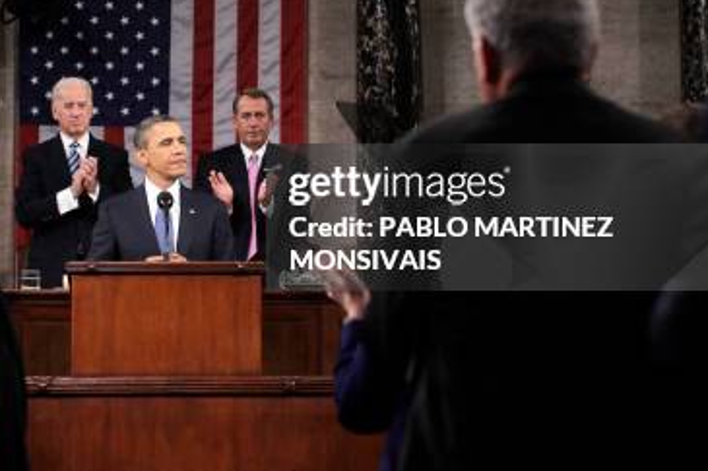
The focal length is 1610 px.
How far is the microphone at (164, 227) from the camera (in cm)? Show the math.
Edge pixels: (164, 191), (165, 256)
Actual size parallel to the image plane: about 30.5 cm
Size in the image = sqrt((165 - 164)^2 + (256 - 191)^2) = 65 px
Depth = focal length * actual size / size in the image = 1610 * 30.5 / 65 = 755.5 cm
